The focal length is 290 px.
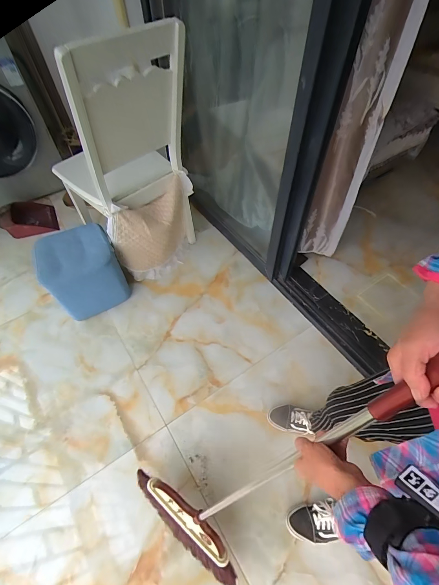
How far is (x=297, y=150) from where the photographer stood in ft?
3.187

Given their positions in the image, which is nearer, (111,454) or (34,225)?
(111,454)

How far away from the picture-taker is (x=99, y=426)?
3.464 feet

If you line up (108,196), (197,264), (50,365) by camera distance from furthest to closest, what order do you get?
(197,264) > (50,365) > (108,196)

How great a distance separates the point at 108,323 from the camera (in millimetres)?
1287

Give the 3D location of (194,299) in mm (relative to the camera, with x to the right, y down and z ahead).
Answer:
(-120, 33, 1359)

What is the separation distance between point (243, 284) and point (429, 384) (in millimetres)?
1138

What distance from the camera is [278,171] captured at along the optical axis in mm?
1342

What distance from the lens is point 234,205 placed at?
61.71 inches

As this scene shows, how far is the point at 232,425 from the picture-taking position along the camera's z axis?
3.380 ft

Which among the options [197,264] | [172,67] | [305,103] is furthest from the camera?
[197,264]

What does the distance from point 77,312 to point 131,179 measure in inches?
24.52

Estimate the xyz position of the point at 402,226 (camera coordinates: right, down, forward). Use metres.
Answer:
(1.088, -0.393, 1.697)

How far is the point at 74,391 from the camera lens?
1136 millimetres

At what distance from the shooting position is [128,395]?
3.613ft

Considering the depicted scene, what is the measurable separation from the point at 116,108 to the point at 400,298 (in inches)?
53.58

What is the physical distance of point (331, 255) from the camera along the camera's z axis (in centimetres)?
142.5

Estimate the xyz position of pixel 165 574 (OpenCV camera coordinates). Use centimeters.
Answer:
(-15.3, 79.4, 80.4)

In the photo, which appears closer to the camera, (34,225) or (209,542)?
(209,542)

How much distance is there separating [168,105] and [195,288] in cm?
78.4

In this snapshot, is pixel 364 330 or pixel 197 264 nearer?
pixel 364 330

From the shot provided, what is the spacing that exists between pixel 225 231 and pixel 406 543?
1.429 metres

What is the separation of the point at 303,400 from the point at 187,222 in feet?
3.180
